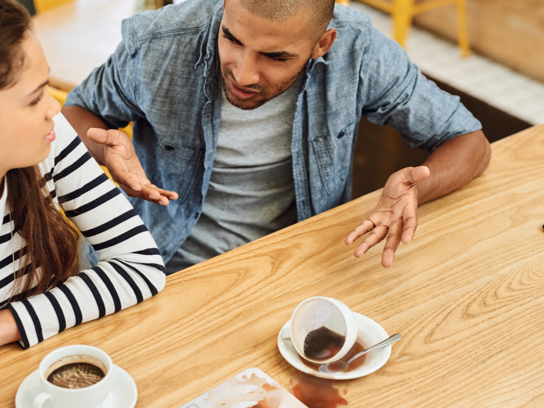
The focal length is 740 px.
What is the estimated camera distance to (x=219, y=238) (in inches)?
68.8

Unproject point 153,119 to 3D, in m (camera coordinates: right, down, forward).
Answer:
(-0.26, -0.19, 1.62)

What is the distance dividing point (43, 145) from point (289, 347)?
1.58ft

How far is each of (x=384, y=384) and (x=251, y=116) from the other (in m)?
0.75

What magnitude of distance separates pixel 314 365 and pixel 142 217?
82cm

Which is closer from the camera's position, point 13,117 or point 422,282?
point 13,117

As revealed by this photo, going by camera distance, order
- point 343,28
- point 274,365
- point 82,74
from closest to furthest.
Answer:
point 274,365
point 343,28
point 82,74

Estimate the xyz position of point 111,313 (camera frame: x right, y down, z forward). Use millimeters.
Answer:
(-259, 177, 1175)

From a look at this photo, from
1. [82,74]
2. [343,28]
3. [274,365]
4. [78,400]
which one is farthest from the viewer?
[82,74]

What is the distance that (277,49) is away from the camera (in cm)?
141

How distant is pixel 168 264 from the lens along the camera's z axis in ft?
5.82

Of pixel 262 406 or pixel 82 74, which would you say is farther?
pixel 82 74

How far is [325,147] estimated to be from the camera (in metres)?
1.65

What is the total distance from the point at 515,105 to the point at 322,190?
8.22ft

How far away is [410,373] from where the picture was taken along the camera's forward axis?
3.61 ft

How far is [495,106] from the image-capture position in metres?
3.87

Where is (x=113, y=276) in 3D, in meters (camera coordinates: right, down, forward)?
(-0.26, 0.12, 1.19)

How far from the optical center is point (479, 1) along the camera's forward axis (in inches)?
169

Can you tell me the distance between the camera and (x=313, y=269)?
1311 mm

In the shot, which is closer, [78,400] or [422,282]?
[78,400]

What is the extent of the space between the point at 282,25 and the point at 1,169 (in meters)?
0.58

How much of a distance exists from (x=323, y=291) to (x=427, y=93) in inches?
23.3

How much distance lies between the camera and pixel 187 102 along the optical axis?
5.26 ft
